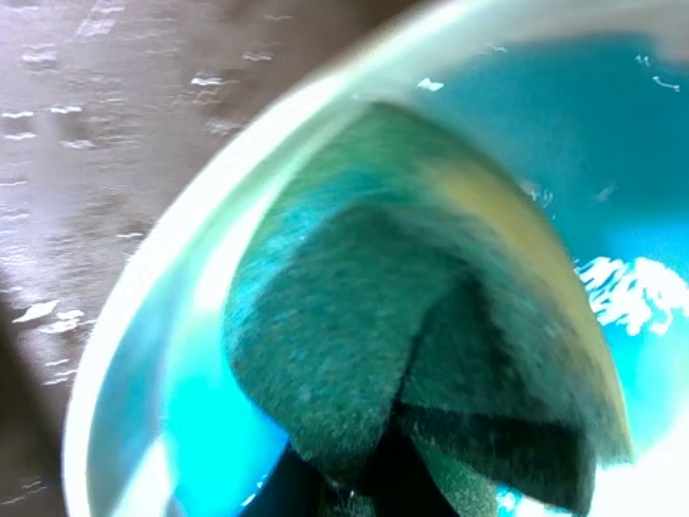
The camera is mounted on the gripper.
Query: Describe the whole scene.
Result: A blurry close-up shows a dark green and yellowish item, which looks like a sponge, against a glossy blue dish with a pale rim. The dish sits on a shiny brown surface with bright glints. Dark shapes, probably the gripper's fingers, reach in from the bottom edge.
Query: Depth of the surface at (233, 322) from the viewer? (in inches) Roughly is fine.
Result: 3
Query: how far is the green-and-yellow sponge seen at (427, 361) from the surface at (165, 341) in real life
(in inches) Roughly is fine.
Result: 2
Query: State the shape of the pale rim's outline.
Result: Curved, like part of a circle
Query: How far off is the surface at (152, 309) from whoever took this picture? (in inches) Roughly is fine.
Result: 3
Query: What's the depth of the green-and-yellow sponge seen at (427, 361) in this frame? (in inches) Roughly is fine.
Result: 3
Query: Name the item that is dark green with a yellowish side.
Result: Looks like a sponge
